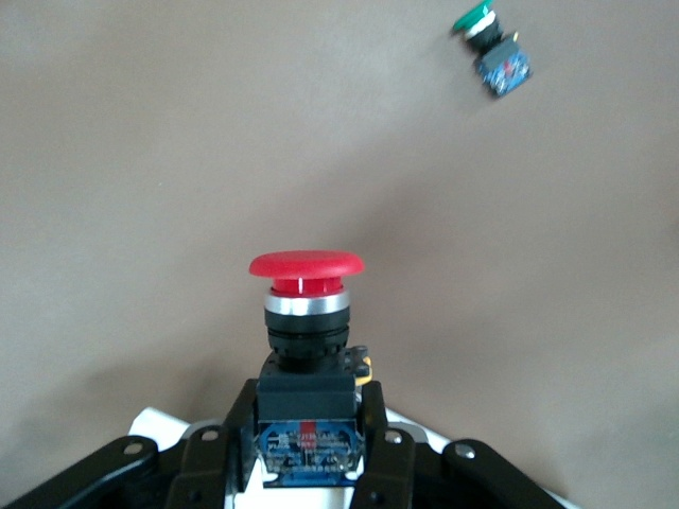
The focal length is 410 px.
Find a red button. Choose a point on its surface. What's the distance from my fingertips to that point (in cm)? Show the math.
Where the fingertips would meet: at (315, 405), depth ~ 16.4 cm
Red button: at (300, 273), depth ~ 13.4 cm
Forward = object depth - fingertip depth = 13.4 - 16.4 = -3.0 cm
Right of the fingertips ~ -0.3 cm
Down from the fingertips ~ -5.4 cm
Straight-line distance = sqrt(forward**2 + right**2 + down**2) = sqrt((-3.0)**2 + (-0.3)**2 + (-5.4)**2) = 6.2 cm
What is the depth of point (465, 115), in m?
0.40
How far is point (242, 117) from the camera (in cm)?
41.5
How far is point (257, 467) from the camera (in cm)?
14.0
